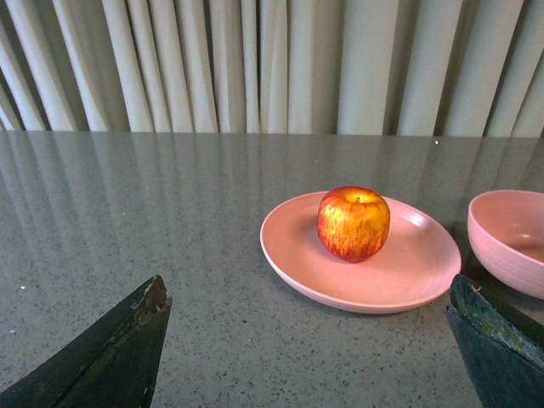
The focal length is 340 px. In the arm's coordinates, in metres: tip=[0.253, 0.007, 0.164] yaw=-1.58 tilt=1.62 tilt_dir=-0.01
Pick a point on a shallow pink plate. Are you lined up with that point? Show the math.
Shallow pink plate: pixel (297, 256)
Going straight down, the gripper lands: below the image
Offset right in the image: about 0.021 m
Offset up in the image: about 0.205 m
Image right, in the arm's axes = (cos(yaw), sin(yaw)) = (cos(-1.58), sin(-1.58)) = (-0.009, -1.000)
Image up, in the arm's axes = (-sin(yaw), cos(yaw)) = (1.000, -0.009)
Move = offset right * image right + offset up * image up = 0.021 * (-0.009, -1.000) + 0.205 * (1.000, -0.009) = (0.205, -0.023) m
Goal = tip + move = (0.253, 0.007) + (0.205, -0.023) = (0.458, -0.016) m
Length of the move = sqrt(0.205^2 + (-0.023)^2) = 0.206 m
Lined up (within 0.02 m)? 0.206 >= 0.02, so no
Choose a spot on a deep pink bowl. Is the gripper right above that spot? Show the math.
Deep pink bowl: pixel (506, 230)
Going straight down, the gripper lands: below the image
Offset right in the image: about 0.245 m
Offset up in the image: about 0.229 m
Image right, in the arm's axes = (cos(yaw), sin(yaw)) = (cos(-1.58), sin(-1.58)) = (-0.009, -1.000)
Image up, in the arm's axes = (-sin(yaw), cos(yaw)) = (1.000, -0.009)
Move = offset right * image right + offset up * image up = 0.245 * (-0.009, -1.000) + 0.229 * (1.000, -0.009) = (0.227, -0.247) m
Goal = tip + move = (0.253, 0.007) + (0.227, -0.247) = (0.480, -0.240) m
Length of the move = sqrt(0.227^2 + (-0.247)^2) = 0.335 m
Lined up (within 0.02 m)? 0.335 >= 0.02, so no
